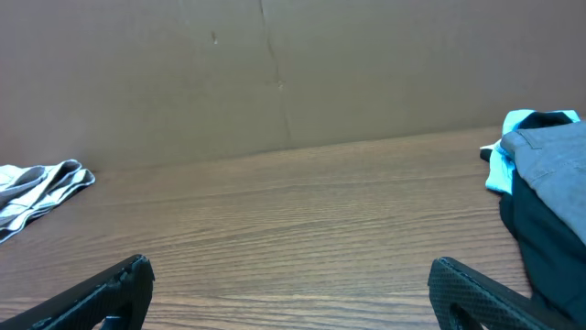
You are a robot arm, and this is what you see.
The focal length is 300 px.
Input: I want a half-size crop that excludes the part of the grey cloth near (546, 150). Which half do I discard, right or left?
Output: right
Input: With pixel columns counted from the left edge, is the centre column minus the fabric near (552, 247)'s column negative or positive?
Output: negative
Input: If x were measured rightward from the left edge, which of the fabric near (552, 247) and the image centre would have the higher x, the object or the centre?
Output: the object
